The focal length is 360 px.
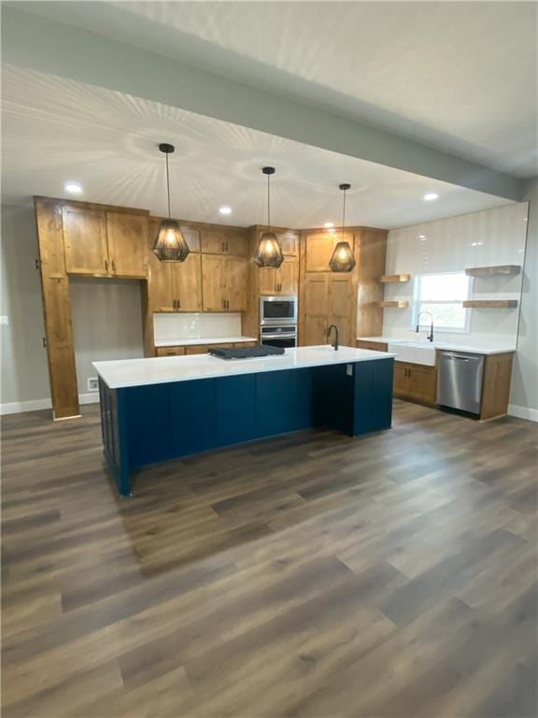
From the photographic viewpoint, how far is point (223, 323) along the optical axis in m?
5.96

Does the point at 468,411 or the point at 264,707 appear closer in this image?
the point at 264,707

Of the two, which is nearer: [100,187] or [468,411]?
[100,187]

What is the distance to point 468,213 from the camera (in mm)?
4781

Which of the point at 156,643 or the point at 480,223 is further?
the point at 480,223

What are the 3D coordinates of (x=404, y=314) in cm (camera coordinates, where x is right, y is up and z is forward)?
(218, 71, 574)

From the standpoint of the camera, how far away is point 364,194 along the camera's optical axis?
3.94 m

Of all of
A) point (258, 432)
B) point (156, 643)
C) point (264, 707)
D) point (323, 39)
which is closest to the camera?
point (264, 707)

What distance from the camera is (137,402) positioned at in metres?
2.95

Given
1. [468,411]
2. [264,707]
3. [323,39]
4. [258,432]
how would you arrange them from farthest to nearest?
[468,411] → [258,432] → [323,39] → [264,707]

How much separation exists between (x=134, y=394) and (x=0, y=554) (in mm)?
1279

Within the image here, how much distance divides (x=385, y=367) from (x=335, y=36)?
281 cm

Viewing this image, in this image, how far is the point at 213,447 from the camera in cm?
333

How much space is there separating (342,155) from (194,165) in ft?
4.08

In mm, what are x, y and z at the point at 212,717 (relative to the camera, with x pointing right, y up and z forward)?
(-197, -1246, 1245)

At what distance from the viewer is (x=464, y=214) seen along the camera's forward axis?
483 centimetres

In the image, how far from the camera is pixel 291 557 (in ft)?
6.68

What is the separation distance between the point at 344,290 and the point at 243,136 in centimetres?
346

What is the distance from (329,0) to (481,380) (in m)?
3.88

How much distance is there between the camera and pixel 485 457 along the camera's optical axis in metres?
3.34

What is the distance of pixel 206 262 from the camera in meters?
5.41

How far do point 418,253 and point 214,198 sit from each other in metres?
3.23

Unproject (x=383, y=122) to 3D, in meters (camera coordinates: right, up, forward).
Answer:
(0.93, 1.92, 2.91)
